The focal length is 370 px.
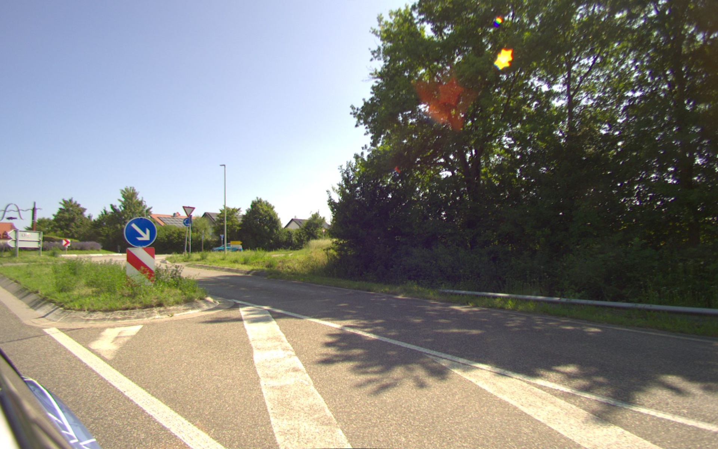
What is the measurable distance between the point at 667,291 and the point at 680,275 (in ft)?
2.40

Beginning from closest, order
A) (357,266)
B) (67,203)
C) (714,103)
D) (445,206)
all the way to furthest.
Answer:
(714,103), (445,206), (357,266), (67,203)

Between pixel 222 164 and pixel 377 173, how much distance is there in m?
22.0

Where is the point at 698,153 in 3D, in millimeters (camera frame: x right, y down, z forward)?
(9275, -1830, 10030)

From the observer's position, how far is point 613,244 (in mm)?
10652

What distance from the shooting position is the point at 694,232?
11.3m

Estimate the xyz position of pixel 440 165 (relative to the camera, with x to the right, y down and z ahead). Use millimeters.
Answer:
(4395, -2822, 18912)

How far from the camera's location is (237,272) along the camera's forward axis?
1538 centimetres

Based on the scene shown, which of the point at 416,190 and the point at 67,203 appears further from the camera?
the point at 67,203

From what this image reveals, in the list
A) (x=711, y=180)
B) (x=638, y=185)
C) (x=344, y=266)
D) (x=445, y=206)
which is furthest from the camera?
(x=344, y=266)

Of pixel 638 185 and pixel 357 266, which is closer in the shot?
pixel 638 185

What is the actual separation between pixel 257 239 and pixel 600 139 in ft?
185

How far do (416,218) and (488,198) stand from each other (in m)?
3.12

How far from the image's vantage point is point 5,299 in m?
8.11

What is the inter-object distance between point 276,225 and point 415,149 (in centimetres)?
4937

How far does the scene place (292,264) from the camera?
21.0 meters

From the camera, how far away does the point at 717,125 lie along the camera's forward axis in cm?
989

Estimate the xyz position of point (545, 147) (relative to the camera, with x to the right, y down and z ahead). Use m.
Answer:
(7.38, -2.84, 14.37)

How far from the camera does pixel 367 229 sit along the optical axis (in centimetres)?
1753

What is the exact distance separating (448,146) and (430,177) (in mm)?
2744

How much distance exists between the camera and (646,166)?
11.5 meters

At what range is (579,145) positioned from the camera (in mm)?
12500

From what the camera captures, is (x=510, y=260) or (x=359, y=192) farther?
(x=359, y=192)
